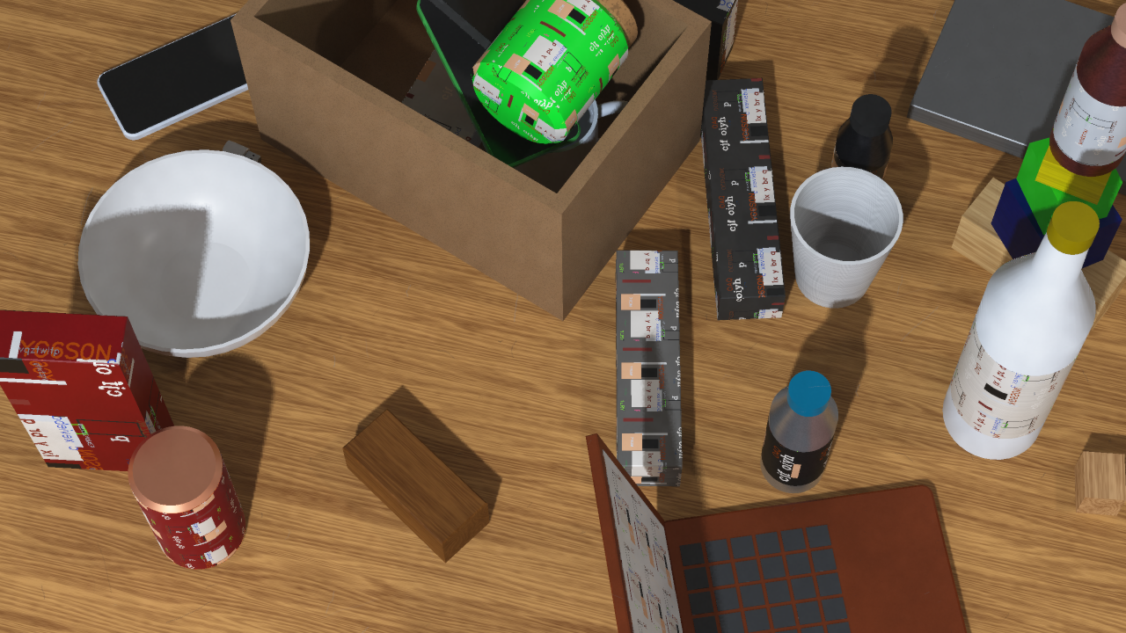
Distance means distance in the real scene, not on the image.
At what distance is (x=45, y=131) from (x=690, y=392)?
0.578 m

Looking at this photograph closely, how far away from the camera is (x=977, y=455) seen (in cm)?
158.6

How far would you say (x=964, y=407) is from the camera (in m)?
1.543

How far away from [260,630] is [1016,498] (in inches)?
22.51

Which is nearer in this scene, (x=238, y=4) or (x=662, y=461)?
(x=662, y=461)

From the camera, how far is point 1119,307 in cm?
164.3

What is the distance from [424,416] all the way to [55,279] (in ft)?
1.051

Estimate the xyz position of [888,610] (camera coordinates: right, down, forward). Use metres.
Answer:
(0.237, 0.214, 1.520)

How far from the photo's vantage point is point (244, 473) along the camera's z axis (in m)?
1.585

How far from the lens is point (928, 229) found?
1.676 m

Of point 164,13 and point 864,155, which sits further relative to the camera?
point 164,13

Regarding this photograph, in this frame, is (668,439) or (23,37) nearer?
(668,439)

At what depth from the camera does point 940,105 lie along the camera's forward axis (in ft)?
5.591

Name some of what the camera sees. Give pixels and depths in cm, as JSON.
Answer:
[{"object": "block", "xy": [1100, 483], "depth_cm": 154.3}, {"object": "bottle", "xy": [799, 433], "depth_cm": 148.6}]

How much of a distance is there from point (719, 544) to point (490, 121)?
0.365 meters

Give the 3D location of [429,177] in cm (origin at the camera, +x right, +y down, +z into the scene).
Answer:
(-10.1, -10.5, 157.5)

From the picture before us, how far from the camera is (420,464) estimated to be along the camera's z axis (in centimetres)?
154.2

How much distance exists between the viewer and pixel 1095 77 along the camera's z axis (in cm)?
137.9
